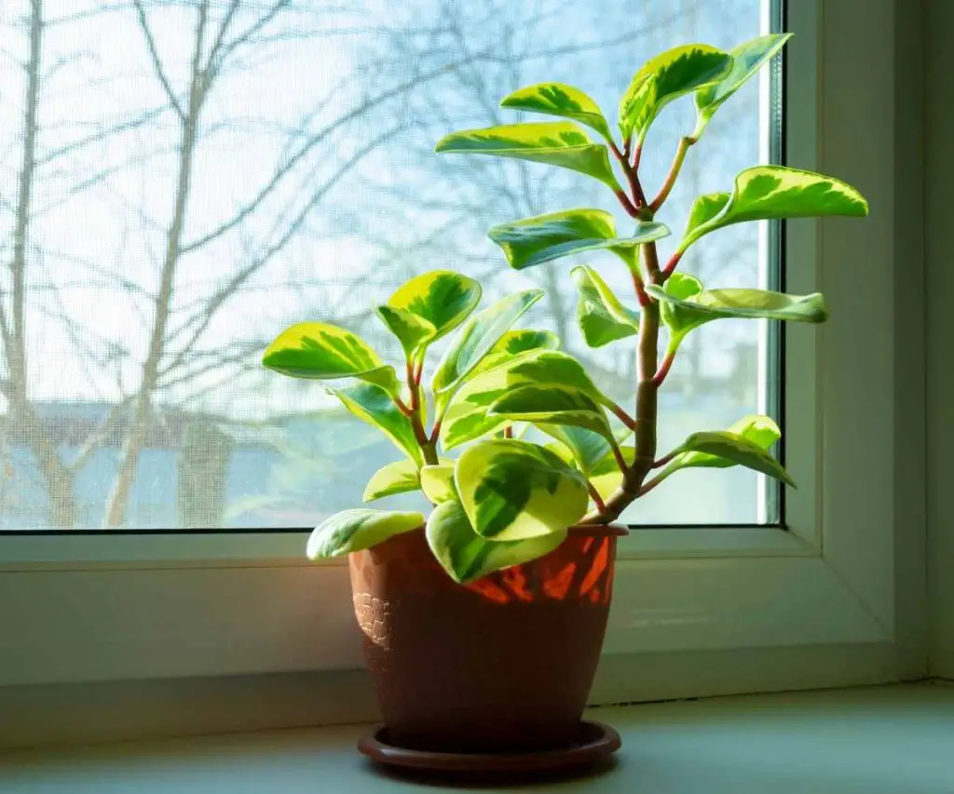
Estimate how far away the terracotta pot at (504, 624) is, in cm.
63.6
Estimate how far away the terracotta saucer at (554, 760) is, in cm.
62.4
